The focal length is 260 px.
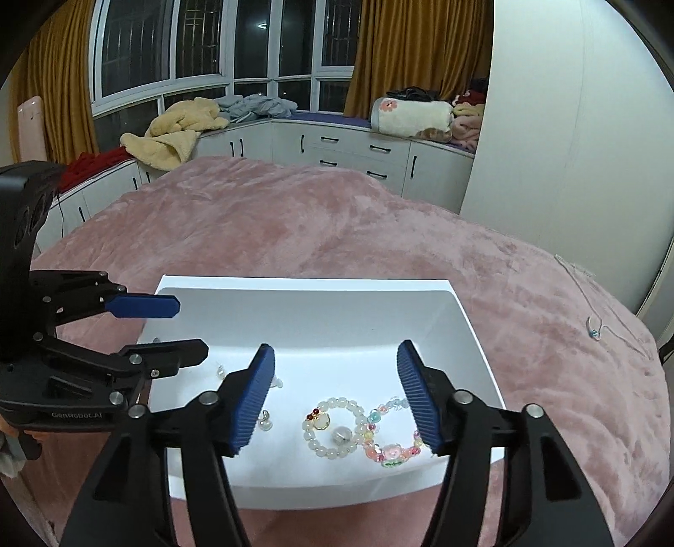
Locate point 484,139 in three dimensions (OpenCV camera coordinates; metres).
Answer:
(0.583, -0.557, 0.789)

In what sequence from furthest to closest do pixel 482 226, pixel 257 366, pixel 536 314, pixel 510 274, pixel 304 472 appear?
pixel 482 226 > pixel 510 274 > pixel 536 314 > pixel 304 472 > pixel 257 366

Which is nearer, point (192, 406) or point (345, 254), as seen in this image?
point (192, 406)

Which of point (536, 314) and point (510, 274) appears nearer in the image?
point (536, 314)

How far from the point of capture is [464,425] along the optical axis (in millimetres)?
61

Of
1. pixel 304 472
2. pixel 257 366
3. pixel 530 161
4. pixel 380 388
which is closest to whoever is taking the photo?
pixel 257 366

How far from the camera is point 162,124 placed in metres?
1.035

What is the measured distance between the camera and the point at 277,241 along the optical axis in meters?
0.387

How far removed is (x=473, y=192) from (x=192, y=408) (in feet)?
3.773

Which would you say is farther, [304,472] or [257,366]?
[304,472]

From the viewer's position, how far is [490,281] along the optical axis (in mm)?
393

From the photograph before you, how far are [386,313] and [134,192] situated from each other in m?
0.935

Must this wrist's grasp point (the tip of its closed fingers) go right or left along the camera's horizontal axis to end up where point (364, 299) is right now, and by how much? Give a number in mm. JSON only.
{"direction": "right", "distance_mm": 24}

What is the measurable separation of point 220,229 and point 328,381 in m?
0.282

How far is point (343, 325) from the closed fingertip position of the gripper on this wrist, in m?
0.136

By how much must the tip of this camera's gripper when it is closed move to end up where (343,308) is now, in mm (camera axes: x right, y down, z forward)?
(5, -10, 116)

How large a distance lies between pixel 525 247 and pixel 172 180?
1.068 m

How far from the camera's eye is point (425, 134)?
3.829ft

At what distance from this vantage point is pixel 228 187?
1.990 feet

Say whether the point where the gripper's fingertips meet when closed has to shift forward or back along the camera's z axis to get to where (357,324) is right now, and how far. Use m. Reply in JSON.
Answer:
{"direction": "forward", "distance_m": 0.137}

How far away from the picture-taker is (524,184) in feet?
2.612

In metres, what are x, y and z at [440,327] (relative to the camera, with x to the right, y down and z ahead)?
(0.112, 0.052, 0.262)

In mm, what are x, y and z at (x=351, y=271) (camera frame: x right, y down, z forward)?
(21, -13, 377)

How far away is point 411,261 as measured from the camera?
0.411 meters

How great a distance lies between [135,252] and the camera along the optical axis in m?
0.420

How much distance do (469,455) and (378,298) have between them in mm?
195

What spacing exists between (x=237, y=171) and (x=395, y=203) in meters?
0.477
